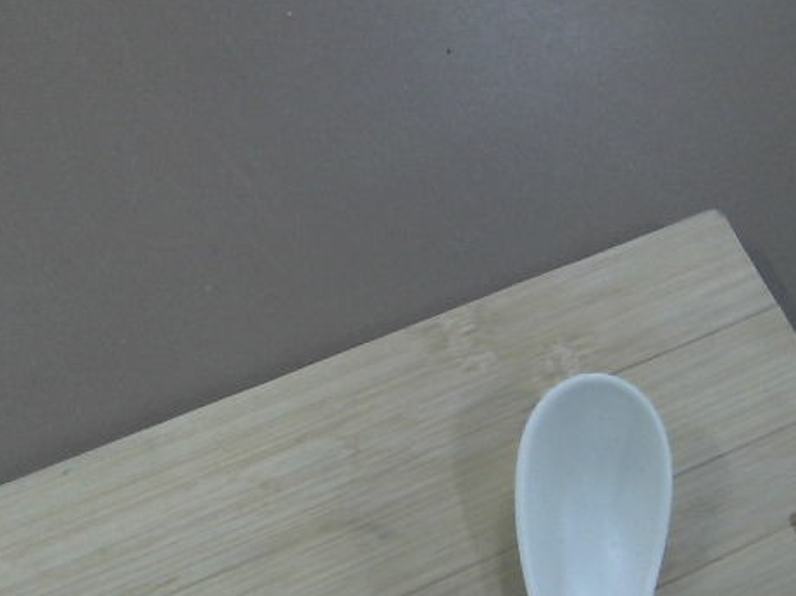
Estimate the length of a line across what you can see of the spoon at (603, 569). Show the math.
Actual span ~ 3.1 cm
Edge pixels: (522, 569), (659, 569)
Span in pixels = 659 - 522 = 137 px
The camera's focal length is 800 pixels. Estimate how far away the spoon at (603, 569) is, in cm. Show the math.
Distance = focal length * actual span / span in pixels = 800 * 3.1 / 137 = 18.1 cm
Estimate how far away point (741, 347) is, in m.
0.22
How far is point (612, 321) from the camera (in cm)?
21.6
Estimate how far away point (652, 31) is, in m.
0.27
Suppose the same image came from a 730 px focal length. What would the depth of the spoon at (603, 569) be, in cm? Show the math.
Distance = focal length * actual span / span in pixels = 730 * 3.1 / 137 = 16.5 cm
